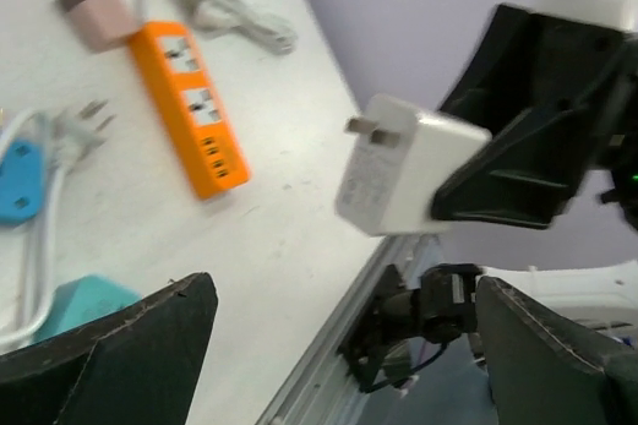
- how long is the thing, the orange power strip
Use centimeters.
- The span of the orange power strip along its longest direction is 15.8 centimetres.
- Tell me how wide the orange power strip is. Use centimeters.
- The real-world width of the orange power strip is close to 5.5 centimetres.
- How far away from the viewer does the orange power strip sit in centimeters?
- In this image, the depth of the orange power strip is roughly 41.8 centimetres.
- Range to the white charger block @ (409, 148) in centimeters?
- The depth of the white charger block @ (409, 148) is 19.3 centimetres.
- how far the white charger block @ (409, 148) from the orange power strip @ (169, 63)
Use centimeters.
- The white charger block @ (409, 148) and the orange power strip @ (169, 63) sit about 31.5 centimetres from each other.
